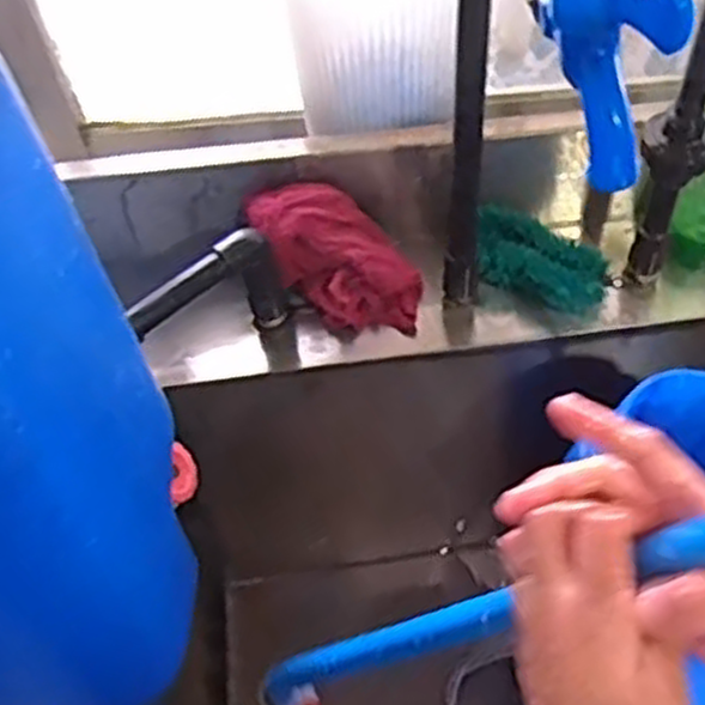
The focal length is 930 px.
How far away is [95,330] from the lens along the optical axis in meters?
0.425

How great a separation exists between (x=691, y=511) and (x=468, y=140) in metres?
0.317

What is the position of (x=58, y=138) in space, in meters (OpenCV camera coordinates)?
(-0.241, -0.177, 0.832)

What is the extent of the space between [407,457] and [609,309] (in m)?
0.392

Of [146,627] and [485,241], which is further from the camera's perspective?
[485,241]

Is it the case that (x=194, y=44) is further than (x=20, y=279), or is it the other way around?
(x=194, y=44)

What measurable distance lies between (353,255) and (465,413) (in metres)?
0.403

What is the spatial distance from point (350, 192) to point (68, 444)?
15.22 inches

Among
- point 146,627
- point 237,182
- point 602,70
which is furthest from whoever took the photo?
point 237,182

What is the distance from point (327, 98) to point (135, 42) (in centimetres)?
19.7

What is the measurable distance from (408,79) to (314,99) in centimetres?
8.2

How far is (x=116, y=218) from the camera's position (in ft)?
2.412

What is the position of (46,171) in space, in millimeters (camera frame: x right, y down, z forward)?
(-116, -69, 386)

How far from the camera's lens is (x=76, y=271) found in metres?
0.407

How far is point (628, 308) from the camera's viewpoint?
0.752 meters

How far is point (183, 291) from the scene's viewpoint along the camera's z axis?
0.650m

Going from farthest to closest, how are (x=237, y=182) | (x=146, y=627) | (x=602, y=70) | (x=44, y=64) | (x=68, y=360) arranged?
(x=44, y=64) → (x=237, y=182) → (x=146, y=627) → (x=68, y=360) → (x=602, y=70)

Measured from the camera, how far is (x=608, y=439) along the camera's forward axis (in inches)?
14.94

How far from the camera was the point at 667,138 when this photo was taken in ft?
2.008

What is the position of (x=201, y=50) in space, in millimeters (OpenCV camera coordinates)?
(-120, -248, 814)

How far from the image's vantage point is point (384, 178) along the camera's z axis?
72.6 centimetres

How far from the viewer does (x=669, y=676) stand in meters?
0.343
